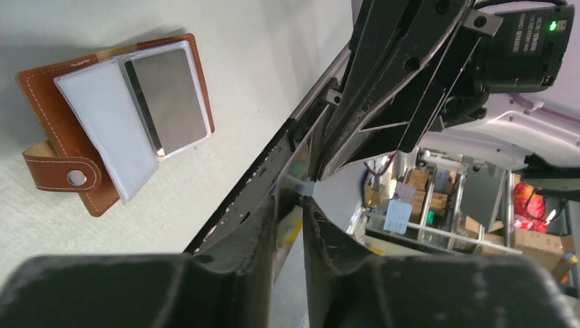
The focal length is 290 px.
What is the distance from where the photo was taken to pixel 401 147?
0.678 feet

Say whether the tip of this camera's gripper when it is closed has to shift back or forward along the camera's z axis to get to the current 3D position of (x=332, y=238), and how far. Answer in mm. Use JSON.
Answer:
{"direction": "back", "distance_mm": 61}

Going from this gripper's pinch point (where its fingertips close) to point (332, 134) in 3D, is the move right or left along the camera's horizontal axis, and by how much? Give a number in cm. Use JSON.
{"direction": "right", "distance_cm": 2.4}

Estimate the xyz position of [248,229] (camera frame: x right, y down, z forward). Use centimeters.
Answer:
(-1.4, 2.1, 9.7)

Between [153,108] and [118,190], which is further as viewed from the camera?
[153,108]

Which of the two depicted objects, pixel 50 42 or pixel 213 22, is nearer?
pixel 50 42

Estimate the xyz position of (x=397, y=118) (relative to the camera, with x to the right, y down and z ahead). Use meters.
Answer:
(0.070, -0.031, 0.195)

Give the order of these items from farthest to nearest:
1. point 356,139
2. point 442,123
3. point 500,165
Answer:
point 500,165, point 442,123, point 356,139

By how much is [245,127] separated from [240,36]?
0.363ft

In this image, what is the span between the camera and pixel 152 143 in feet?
0.84

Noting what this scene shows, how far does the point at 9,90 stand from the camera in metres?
0.18

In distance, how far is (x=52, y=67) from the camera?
0.17 metres

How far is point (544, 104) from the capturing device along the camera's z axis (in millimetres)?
329

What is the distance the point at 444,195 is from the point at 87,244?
15.617 feet

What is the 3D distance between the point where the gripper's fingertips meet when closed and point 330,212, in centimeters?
60.5

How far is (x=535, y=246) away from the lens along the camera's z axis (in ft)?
11.24

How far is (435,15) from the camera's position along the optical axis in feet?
0.52

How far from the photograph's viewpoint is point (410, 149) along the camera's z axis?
0.677 feet

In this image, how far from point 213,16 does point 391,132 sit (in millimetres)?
227

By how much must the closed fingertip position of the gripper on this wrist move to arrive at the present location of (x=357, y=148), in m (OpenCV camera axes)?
(0.044, -0.028, 0.039)

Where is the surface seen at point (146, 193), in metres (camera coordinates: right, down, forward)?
(-0.138, 0.026, 0.278)

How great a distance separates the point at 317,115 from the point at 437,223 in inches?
169.80

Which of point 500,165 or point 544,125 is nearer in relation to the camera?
point 544,125

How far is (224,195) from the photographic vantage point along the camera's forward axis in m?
0.38

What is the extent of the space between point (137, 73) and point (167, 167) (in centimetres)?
9.7

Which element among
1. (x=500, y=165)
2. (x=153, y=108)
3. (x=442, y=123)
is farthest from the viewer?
(x=500, y=165)
